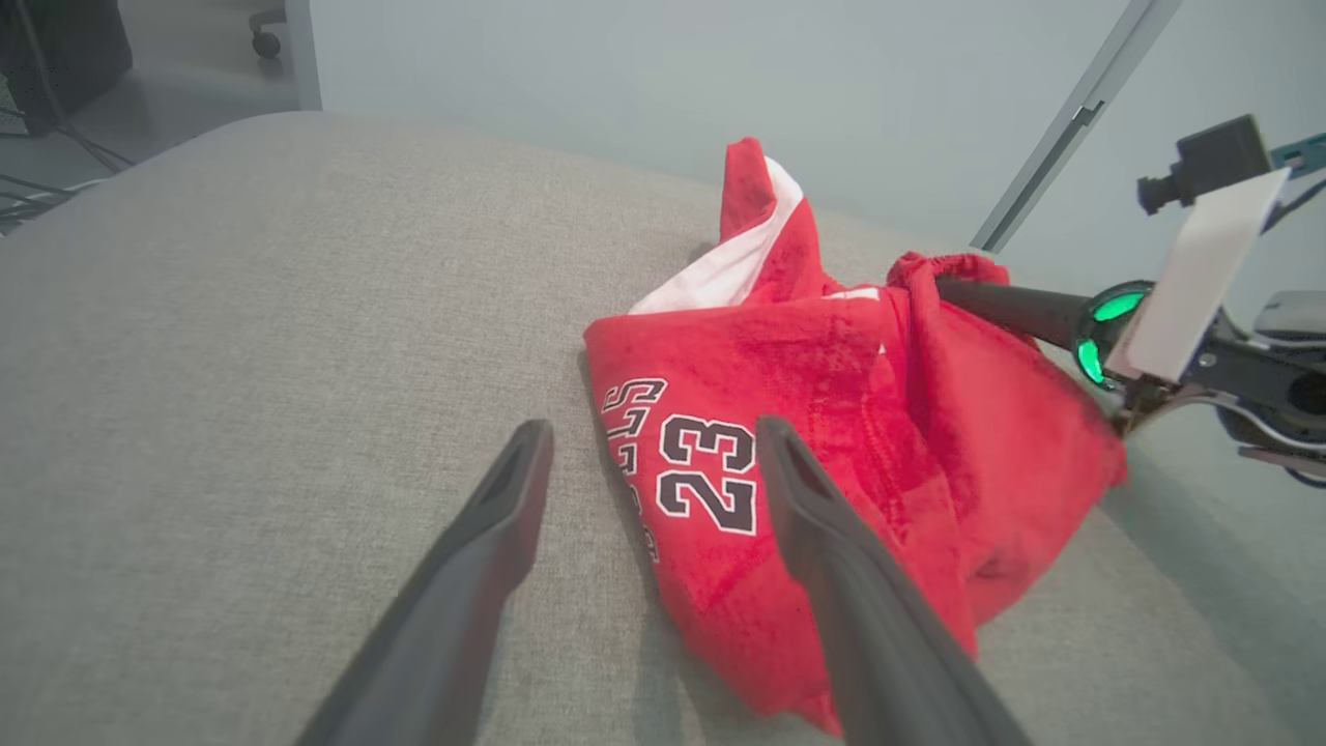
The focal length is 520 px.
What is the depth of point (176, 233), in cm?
22.2
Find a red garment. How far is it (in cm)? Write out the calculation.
Pixel: (1019, 436)
Opposite edges: (650, 296), (1012, 602)
Apparent size = sqrt((1012 - 650)^2 + (602 - 296)^2) = 474 px
Physical size ≈ 16.2 cm
Distance = focal length * physical size / apparent size = 520 * 16.2 / 474 = 17.8 cm
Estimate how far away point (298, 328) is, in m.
0.19
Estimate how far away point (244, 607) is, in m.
0.13
